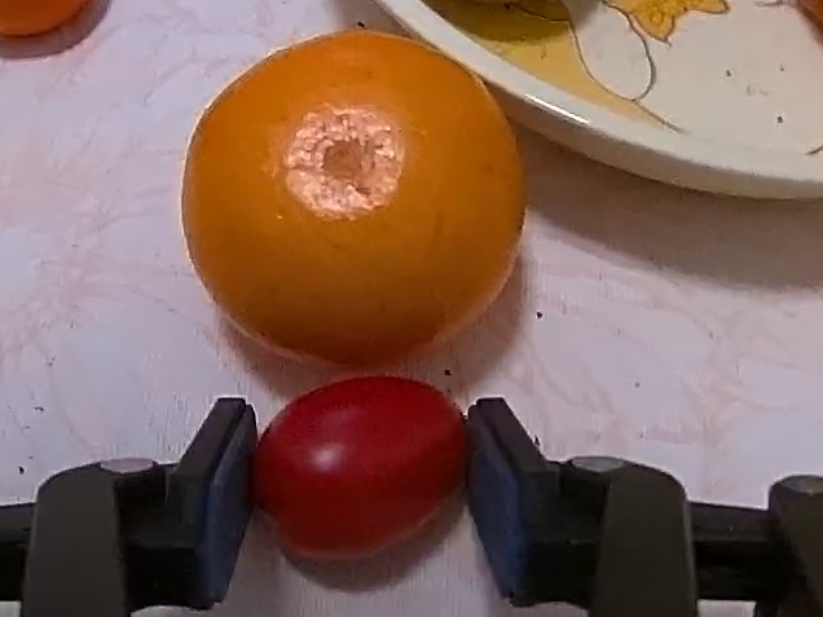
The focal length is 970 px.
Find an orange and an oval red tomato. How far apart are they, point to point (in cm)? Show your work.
Orange: at (356, 177), depth ≈ 14.7 cm
Oval red tomato: at (356, 463), depth ≈ 12.7 cm
Gap across the image ≈ 3.9 cm
Depth gap = 14.7 - 12.7 = 2.0 cm
Distance = sqrt(gap across the image^2 + depth gap^2) = sqrt(3.9^2 + 2.0^2) = 4.4 cm
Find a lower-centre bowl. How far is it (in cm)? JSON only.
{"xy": [687, 61], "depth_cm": 20.7}
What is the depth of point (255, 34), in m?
0.220
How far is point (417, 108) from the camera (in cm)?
15.1
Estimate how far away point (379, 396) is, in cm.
14.1
